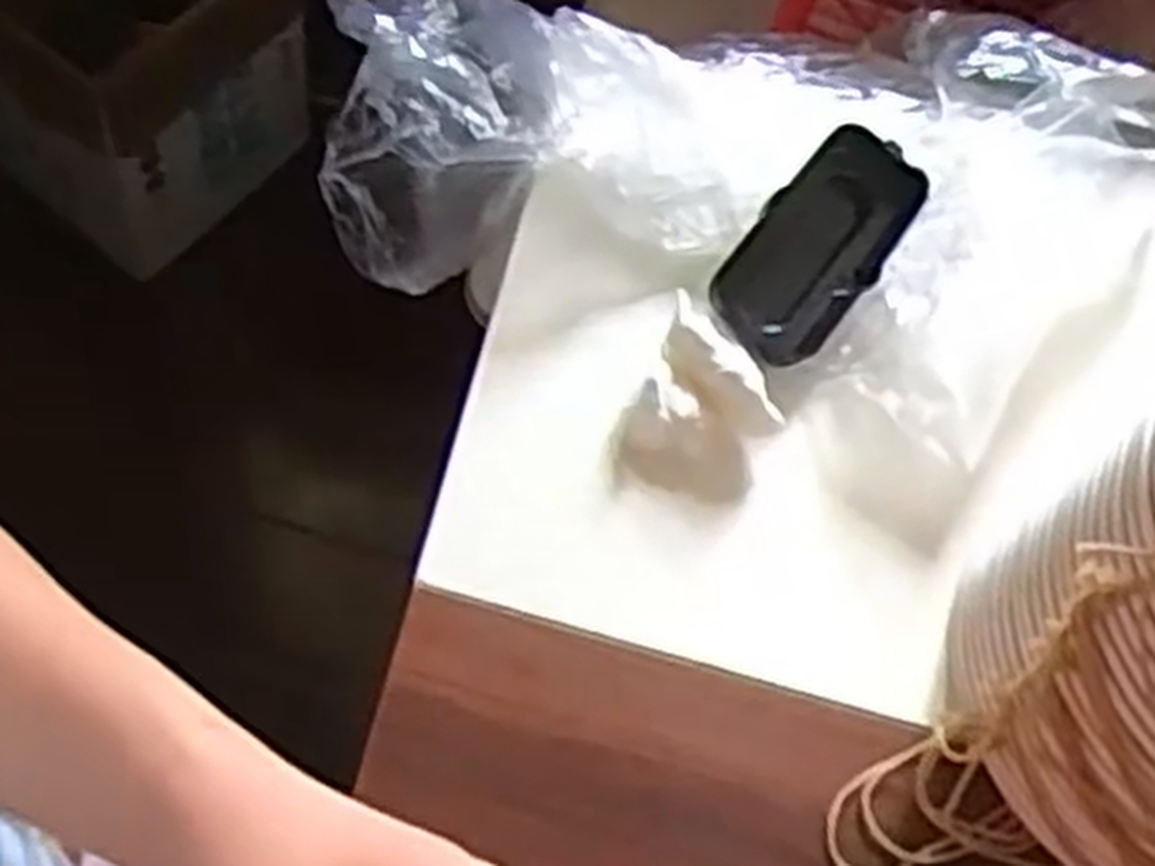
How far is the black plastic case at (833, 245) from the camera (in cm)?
58.1
